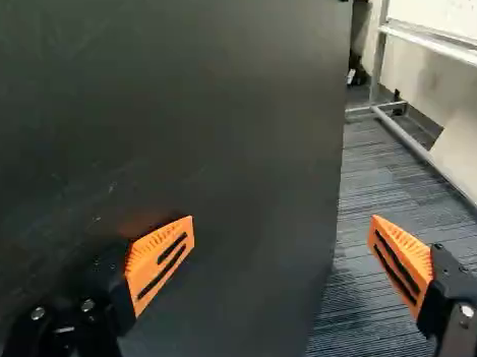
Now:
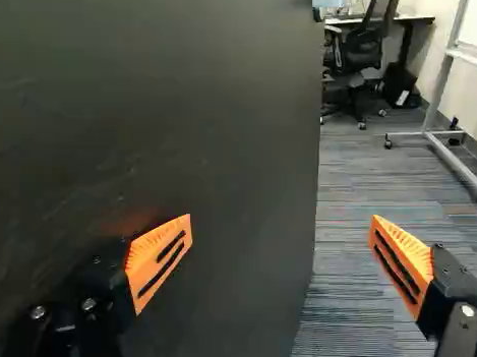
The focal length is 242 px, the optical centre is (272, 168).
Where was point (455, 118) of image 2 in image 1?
[396, 90]
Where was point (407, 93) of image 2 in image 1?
[354, 71]
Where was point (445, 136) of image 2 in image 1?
[389, 108]
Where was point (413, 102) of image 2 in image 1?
[359, 79]
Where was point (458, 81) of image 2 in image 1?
[395, 56]
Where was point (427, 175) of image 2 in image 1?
[377, 145]
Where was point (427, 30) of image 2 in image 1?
[364, 9]
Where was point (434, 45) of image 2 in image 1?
[371, 23]
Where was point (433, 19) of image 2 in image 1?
out of view
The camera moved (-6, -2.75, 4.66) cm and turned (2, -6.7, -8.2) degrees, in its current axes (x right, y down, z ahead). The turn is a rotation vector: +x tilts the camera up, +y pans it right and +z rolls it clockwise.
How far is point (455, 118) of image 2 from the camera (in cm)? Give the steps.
In image 1: (396, 90)
Lens distortion: small
With the camera's turn undone = (396, 90) rotated by (-2, 6.7, 8.2) degrees = (443, 116)
Disparity in x = 443 - 455 = -12 px
Pixels from centre = 443 - 272 = 171 px
Depth = (focal length × move right - pixels from centre × move ahead) / disparity = (242 × (-6) - 171 × 4.66) / (-12) = (-1452 - 796.86) / (-12) = -2248.86 / (-12) = 187.4 cm
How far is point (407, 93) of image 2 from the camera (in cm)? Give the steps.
In image 1: (354, 71)
Lens distortion: small
With the camera's turn undone = (354, 71) rotated by (-2, 6.7, 8.2) degrees = (399, 91)
Disparity in x = 399 - 407 = -8 px, too small to triangulate
Depth by eye ≈ 230.1 cm
